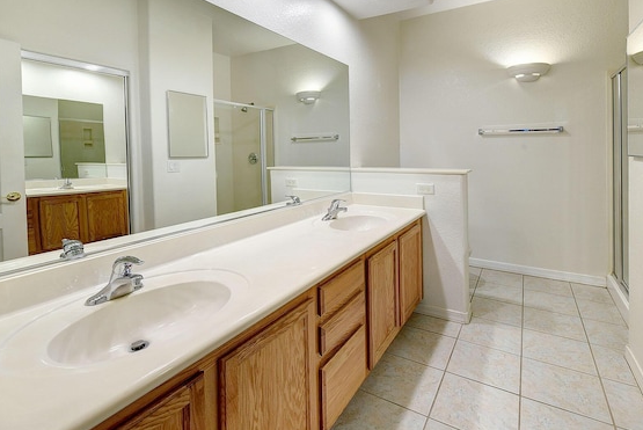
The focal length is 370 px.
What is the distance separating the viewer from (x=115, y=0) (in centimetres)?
124

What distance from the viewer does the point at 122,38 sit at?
1.26 meters

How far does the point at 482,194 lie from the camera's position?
3639 mm

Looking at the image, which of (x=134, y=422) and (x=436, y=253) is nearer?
(x=134, y=422)

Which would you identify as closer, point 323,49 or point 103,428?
point 103,428

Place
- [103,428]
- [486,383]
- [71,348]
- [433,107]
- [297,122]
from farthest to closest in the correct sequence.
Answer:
1. [433,107]
2. [297,122]
3. [486,383]
4. [71,348]
5. [103,428]

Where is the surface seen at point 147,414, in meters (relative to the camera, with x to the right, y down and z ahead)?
(-0.33, 0.38, 0.69)

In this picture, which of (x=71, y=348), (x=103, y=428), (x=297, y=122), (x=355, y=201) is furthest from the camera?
(x=355, y=201)

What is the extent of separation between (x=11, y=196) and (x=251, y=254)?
0.78 meters

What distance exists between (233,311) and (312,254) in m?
0.57

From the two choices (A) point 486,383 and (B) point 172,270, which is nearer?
(B) point 172,270

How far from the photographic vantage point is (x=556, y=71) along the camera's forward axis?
3.19 meters

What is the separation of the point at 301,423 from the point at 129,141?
3.70ft

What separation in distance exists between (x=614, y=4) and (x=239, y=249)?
11.6 ft

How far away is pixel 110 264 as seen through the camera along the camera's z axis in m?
1.22

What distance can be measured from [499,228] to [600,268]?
0.87 m

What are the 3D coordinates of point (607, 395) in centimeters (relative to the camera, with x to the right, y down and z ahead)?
(139, 88, 173)

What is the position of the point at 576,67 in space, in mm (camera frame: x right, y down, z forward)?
(2166, -1247, 3106)

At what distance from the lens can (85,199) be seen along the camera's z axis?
120 cm

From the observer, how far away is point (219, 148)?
1700 mm

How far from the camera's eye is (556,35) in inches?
125

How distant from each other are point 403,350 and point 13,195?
2009mm

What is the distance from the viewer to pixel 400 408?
1709 millimetres
